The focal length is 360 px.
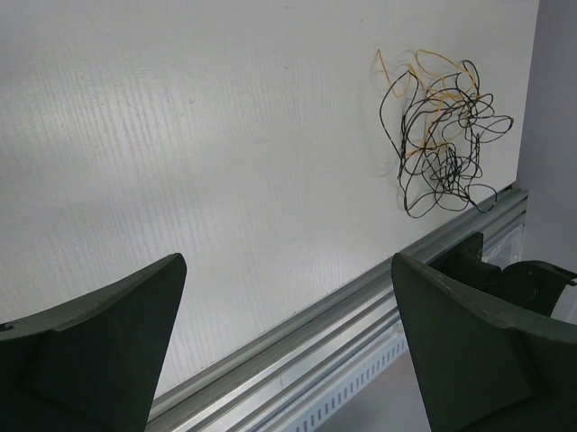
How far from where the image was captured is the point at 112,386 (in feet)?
0.305

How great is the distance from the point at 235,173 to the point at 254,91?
64mm

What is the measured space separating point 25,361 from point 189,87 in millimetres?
210

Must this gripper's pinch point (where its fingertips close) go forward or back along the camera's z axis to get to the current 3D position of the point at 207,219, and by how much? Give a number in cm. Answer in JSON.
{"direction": "forward", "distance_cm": 12.0}

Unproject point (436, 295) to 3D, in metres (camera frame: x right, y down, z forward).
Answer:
(0.047, 0.021, 0.103)

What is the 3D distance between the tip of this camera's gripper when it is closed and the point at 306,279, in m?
0.208

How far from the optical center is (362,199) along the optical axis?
0.378m

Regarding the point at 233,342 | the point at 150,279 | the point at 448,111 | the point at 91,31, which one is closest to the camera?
the point at 150,279

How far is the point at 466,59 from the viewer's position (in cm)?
44.2

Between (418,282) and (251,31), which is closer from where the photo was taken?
(418,282)

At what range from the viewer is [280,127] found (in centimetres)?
29.1

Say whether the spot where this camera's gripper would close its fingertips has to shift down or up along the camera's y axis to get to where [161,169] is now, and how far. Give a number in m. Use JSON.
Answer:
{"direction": "up", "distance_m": 0.054}

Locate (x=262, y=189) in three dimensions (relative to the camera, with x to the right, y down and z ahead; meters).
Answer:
(-0.013, -0.029, 0.295)

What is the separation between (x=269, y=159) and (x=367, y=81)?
13.7 cm

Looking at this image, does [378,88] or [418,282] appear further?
[378,88]

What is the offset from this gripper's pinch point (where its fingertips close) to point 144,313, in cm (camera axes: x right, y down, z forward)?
(-4.0, 1.1, -3.8)

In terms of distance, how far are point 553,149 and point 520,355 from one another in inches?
29.47

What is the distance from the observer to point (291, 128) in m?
0.298

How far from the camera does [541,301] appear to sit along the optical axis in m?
0.410

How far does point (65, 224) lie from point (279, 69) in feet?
0.616

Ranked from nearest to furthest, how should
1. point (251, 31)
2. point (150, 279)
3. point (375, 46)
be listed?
point (150, 279), point (251, 31), point (375, 46)

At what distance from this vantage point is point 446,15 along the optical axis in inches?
15.50

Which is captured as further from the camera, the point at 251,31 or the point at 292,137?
the point at 292,137

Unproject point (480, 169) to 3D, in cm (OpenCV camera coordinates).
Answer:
(31.5, -8.6, 53.8)

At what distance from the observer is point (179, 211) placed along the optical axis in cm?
25.5

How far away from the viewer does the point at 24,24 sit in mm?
180

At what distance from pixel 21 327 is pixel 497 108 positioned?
0.631 m
